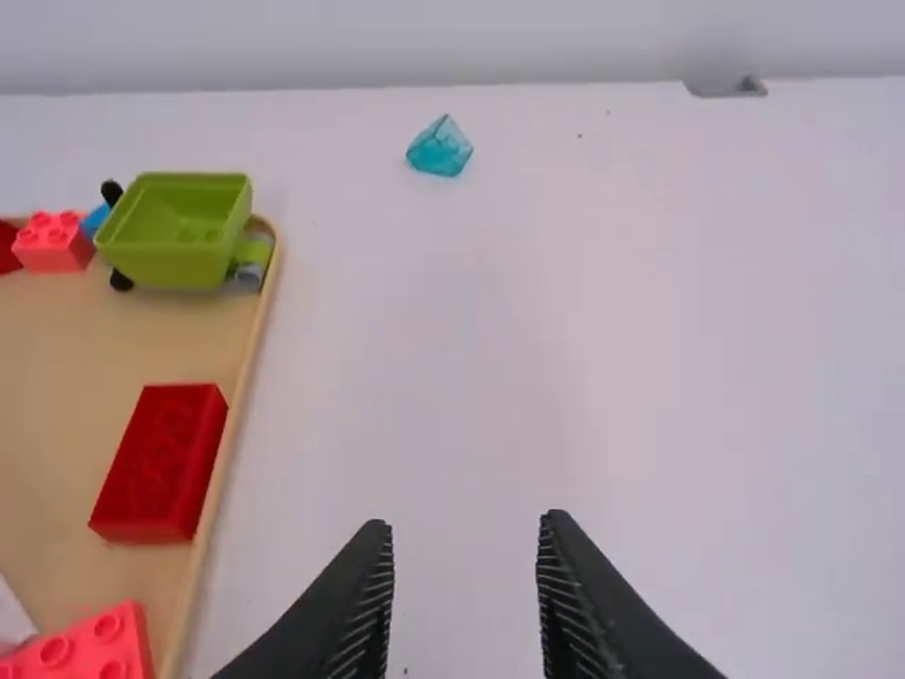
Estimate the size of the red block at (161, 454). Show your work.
Real span ≈ 6.6 cm
Opposite edges: (137, 543), (181, 384)
Span in pixels = √((181 - 137)² + (543 - 384)²) = 165 px
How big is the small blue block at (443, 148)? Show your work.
Real span ≈ 4.0 cm
Opposite edges: (422, 170), (461, 131)
Span in pixels = √((461 - 422)² + (170 - 131)²) = 55 px
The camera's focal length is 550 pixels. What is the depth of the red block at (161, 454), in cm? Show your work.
Depth = focal length · real span / span in pixels = 550 · 6.6 / 165 = 22.0 cm
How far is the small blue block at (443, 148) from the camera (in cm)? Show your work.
Depth = focal length · real span / span in pixels = 550 · 4.0 / 55 = 40.0 cm
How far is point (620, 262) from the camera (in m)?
0.330
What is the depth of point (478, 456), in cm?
24.8
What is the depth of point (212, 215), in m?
0.314
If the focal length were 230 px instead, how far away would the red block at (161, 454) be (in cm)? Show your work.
Depth = focal length · real span / span in pixels = 230 · 6.6 / 165 = 9.2 cm
